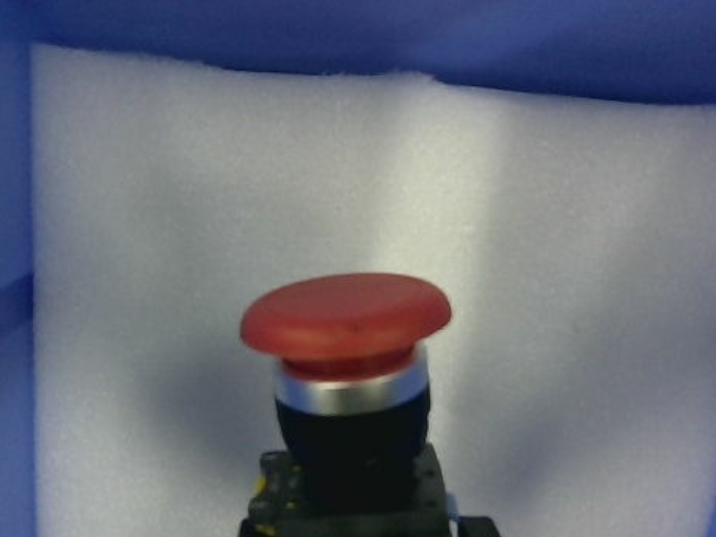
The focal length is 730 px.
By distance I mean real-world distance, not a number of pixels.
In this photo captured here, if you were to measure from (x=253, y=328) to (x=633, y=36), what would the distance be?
0.326 feet

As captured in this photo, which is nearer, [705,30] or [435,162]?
[705,30]

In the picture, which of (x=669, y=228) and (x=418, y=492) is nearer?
(x=418, y=492)

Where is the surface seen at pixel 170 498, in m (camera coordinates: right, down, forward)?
(-0.051, 0.063, 0.194)

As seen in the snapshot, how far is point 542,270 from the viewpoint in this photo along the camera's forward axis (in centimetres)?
18.4

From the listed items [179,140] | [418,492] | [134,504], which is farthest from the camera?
[134,504]

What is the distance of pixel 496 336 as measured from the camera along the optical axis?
18.8cm

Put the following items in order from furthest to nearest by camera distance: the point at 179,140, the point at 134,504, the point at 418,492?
1. the point at 134,504
2. the point at 179,140
3. the point at 418,492

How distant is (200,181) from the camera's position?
0.577 feet

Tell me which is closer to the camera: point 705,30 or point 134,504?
point 705,30

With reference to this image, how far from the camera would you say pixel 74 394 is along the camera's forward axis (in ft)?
0.612

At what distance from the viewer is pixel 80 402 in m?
0.187

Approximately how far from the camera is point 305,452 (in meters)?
0.138

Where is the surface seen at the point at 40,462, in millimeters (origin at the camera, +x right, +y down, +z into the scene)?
(-86, 52, 190)

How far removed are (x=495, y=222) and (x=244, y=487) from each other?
3.82 inches

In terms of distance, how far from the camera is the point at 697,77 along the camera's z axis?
17.0 centimetres

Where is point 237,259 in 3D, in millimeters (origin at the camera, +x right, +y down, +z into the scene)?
(-30, -2, 181)

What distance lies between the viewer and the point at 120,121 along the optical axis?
17.2 cm

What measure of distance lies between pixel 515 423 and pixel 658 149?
0.252 feet

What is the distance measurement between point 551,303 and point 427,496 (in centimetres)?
6.7

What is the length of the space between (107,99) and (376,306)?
0.282 ft

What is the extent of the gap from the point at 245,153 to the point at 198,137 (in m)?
0.012

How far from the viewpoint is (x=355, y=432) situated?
0.438 ft
